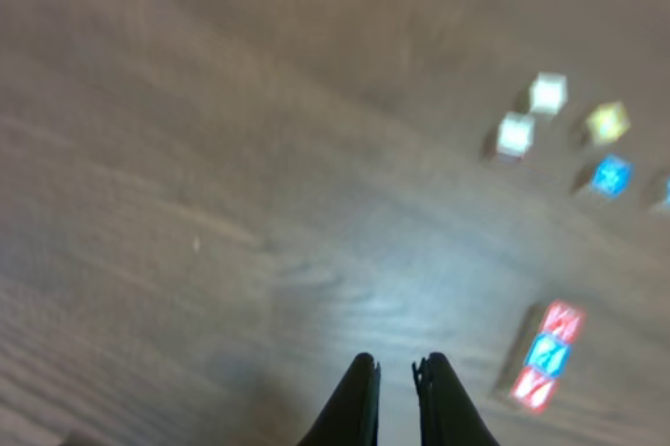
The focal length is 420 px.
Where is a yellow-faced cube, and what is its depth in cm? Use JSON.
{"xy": [606, 121], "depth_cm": 41.3}
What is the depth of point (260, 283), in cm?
35.7
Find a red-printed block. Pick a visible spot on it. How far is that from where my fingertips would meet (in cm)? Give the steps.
Where the fingertips would meet: pixel (393, 377), depth ≈ 9.5 cm
Red-printed block: pixel (533, 389), depth ≈ 34.4 cm
Ahead = object depth − fingertip depth = 34.4 − 9.5 = 24.9 cm
Right of the fingertips ≈ 11.4 cm
Down from the fingertips ≈ 9.9 cm
Distance = √(ahead² + right² + down²) = √(24.9² + 11.4² + 9.9²) = 29.1 cm
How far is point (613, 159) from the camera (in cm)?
44.0
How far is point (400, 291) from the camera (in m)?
0.375
